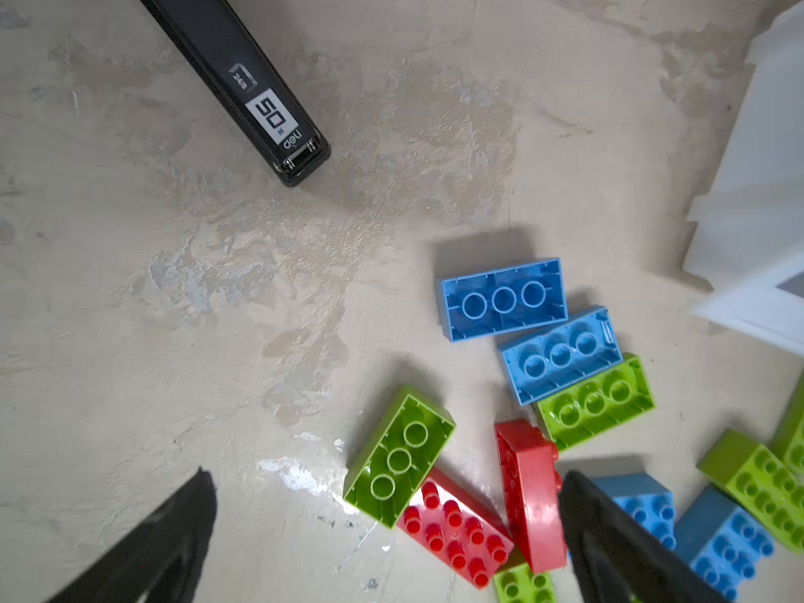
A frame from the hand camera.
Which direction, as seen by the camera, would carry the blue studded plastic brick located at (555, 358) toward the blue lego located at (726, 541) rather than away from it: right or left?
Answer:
right
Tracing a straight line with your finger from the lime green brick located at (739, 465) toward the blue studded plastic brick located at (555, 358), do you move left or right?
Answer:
left
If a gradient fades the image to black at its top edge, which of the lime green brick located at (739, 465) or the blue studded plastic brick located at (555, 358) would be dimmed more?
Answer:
the blue studded plastic brick
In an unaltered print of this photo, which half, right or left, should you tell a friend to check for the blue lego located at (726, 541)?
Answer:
right
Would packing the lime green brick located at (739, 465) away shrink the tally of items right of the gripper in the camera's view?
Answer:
yes
